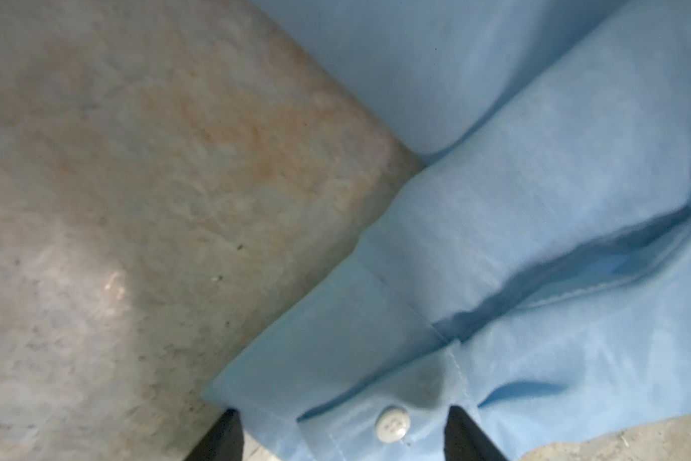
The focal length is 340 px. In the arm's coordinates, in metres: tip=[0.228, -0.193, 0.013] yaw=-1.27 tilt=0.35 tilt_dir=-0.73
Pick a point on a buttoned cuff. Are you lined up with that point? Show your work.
Buttoned cuff: at (337, 351)
Going straight down, the gripper lands at: (337, 415)
Offset right in the image ≈ 0.001 m
Offset up in the image ≈ 0.017 m
Image right, in the arm's axes = (cos(yaw), sin(yaw)) = (cos(-1.27), sin(-1.27)) = (0.296, -0.955)
Image up, in the arm's axes = (-sin(yaw), cos(yaw)) = (0.955, 0.296)
Move = offset right × image right + offset up × image up = 0.001 × (0.296, -0.955) + 0.017 × (0.955, 0.296) = (0.017, 0.004) m
New position = tip + move = (0.228, -0.193) + (0.017, 0.004) = (0.245, -0.189) m
Length of the move = √(0.017² + 0.004²) = 0.017 m
Lined up (within 0.02 m)? 0.017 < 0.02, so yes
